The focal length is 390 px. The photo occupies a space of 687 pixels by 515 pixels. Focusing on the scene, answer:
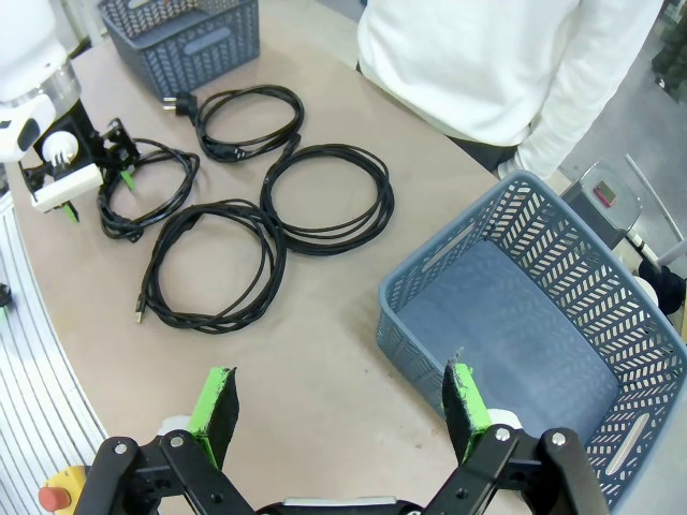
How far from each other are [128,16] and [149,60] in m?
0.297

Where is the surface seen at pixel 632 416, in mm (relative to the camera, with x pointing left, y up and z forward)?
(-319, -166, 318)

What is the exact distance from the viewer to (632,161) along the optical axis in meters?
1.691

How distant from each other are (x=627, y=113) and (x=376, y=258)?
2.038 meters

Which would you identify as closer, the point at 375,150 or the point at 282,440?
the point at 282,440

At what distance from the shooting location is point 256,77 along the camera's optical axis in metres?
0.589

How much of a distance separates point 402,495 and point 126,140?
0.506 m

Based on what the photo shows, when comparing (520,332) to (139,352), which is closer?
(139,352)

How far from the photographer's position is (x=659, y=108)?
4.514 feet

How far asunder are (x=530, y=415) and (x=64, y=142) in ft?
1.859

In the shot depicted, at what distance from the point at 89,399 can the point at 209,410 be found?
38.1cm

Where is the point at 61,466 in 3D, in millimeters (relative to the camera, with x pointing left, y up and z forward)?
(446, -317, 438)

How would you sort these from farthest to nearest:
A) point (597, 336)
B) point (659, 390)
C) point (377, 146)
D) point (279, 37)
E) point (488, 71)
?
1. point (279, 37)
2. point (377, 146)
3. point (488, 71)
4. point (597, 336)
5. point (659, 390)

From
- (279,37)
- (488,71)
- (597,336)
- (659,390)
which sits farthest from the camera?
(279,37)

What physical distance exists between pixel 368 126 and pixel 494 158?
21.0 cm

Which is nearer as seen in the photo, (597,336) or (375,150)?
(597,336)

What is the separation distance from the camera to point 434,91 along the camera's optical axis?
524mm

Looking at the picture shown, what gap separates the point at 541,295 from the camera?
44.2 centimetres

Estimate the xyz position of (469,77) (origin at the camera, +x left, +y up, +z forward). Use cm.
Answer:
(-17.6, 26.2, 47.7)

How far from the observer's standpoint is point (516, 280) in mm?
449

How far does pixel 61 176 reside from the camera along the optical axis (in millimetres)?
301

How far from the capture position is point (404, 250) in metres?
0.464

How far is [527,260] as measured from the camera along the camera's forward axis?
0.438 metres
